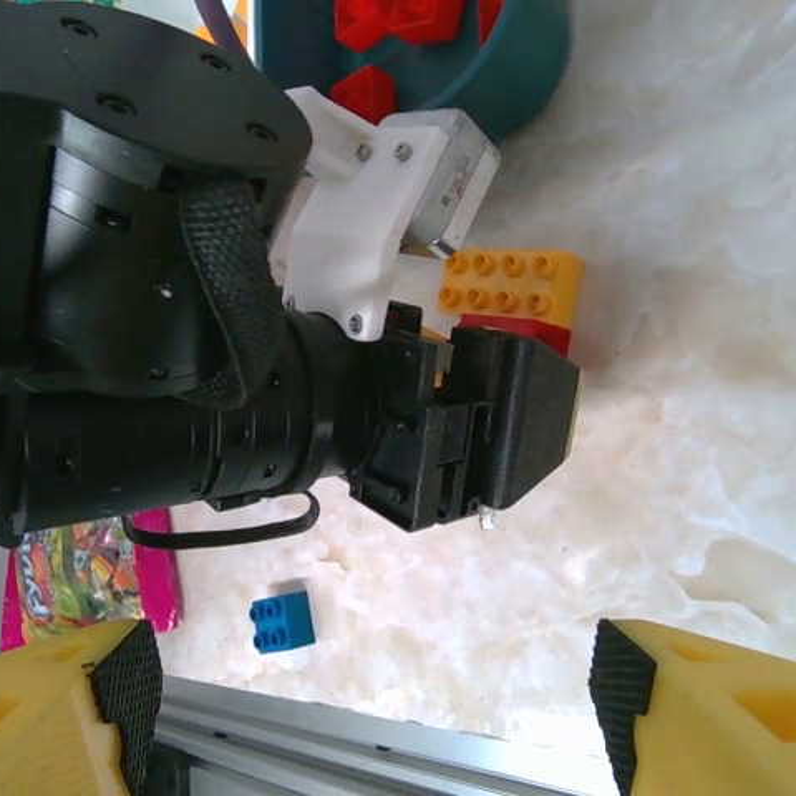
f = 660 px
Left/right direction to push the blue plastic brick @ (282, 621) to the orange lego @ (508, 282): right.
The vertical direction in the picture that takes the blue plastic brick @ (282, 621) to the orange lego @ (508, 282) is up.
